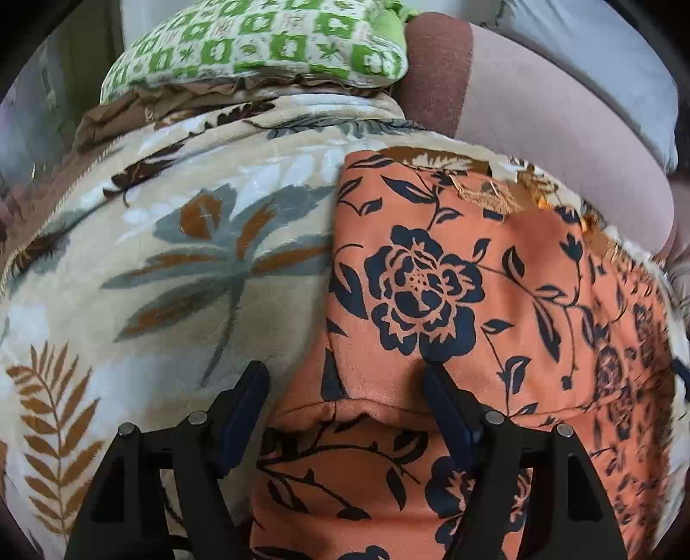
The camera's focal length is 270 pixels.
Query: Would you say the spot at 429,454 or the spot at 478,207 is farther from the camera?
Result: spot at 478,207
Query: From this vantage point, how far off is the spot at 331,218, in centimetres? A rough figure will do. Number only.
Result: 17
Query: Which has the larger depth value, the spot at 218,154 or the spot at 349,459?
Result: spot at 218,154
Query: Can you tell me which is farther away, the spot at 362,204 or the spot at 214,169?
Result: spot at 214,169
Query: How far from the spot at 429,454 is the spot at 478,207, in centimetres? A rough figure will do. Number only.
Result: 17
